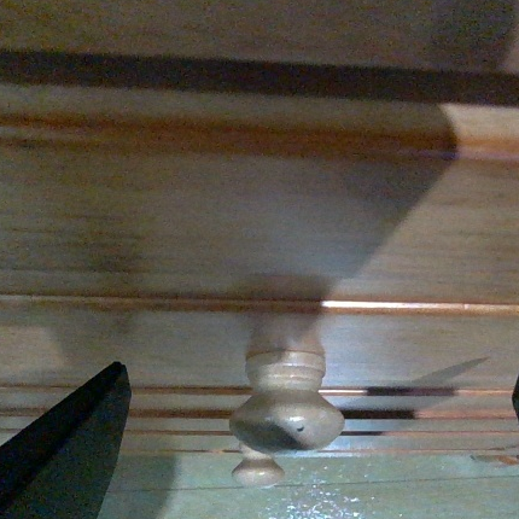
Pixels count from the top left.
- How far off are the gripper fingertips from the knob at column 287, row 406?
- 11 mm.
